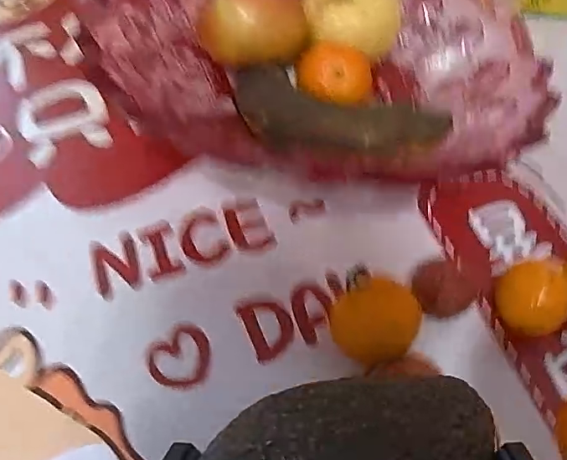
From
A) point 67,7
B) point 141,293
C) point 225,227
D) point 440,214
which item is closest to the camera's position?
point 141,293

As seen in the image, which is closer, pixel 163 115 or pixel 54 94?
pixel 163 115

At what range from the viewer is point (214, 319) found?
0.23m

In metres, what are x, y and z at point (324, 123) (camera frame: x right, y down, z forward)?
(0.020, -0.054, 0.257)

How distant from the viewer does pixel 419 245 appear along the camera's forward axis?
0.27m

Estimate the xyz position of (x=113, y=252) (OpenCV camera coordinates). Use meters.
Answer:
(-0.085, 0.009, 0.249)

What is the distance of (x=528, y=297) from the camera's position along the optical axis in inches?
8.88

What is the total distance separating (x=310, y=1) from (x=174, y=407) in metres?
0.26

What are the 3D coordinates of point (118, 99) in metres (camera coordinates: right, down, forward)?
(-0.074, -0.061, 0.219)

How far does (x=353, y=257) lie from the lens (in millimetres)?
261

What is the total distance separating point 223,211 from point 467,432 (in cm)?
19.2

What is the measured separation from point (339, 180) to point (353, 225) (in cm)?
7.6

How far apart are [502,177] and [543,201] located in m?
0.03

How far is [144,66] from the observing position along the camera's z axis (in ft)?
0.92

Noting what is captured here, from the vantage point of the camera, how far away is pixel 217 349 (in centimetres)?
22.4

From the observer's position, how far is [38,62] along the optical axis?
33.6 centimetres

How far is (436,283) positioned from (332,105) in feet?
0.35

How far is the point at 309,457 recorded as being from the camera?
3.24 inches

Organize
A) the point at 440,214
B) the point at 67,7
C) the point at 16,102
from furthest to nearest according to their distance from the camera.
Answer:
the point at 67,7 → the point at 16,102 → the point at 440,214

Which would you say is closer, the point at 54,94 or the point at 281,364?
the point at 281,364

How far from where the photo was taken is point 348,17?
0.30 m

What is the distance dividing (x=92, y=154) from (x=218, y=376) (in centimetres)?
15.3

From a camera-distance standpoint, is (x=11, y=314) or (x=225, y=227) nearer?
(x=11, y=314)
